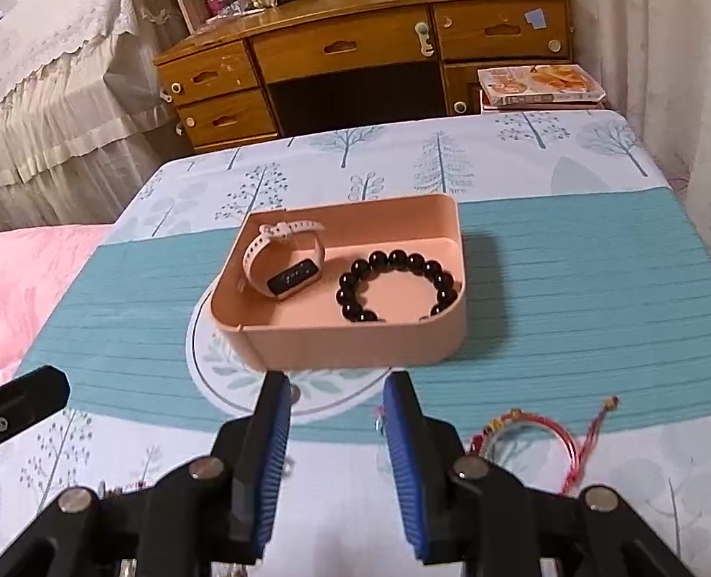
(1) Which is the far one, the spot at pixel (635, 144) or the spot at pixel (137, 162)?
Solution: The spot at pixel (137, 162)
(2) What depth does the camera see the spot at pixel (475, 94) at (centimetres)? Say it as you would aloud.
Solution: One hundred two centimetres
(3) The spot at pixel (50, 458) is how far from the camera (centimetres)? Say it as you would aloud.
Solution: Twenty-nine centimetres
